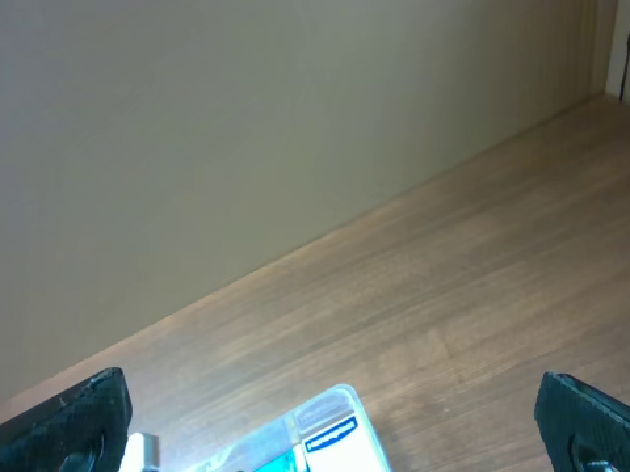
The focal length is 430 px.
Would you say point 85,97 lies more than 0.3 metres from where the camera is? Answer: Yes.
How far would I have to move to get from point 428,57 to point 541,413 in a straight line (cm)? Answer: Somewhere around 63.2 centimetres.
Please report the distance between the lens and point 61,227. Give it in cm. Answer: The camera is 67.6 centimetres from point 61,227.
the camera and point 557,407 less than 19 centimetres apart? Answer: Yes.
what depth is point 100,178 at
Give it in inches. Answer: 25.1 inches, roughly.
